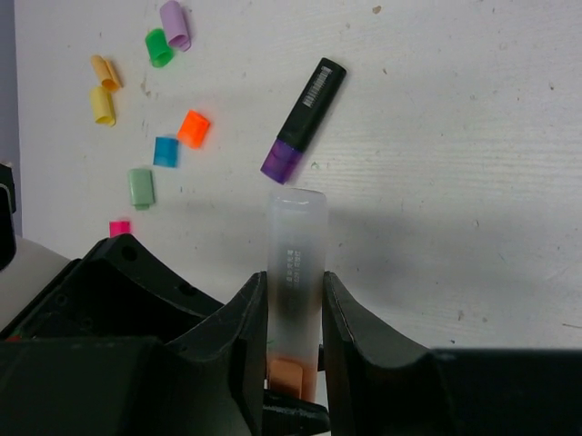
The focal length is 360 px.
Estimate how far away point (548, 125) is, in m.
0.218
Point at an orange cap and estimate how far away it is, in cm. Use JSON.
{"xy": [195, 126], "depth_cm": 34.7}
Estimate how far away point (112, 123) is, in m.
0.427
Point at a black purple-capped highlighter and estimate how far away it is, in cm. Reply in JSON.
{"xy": [304, 120], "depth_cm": 28.5}
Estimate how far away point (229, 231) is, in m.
0.348
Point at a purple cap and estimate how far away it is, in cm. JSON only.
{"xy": [282, 161], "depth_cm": 29.6}
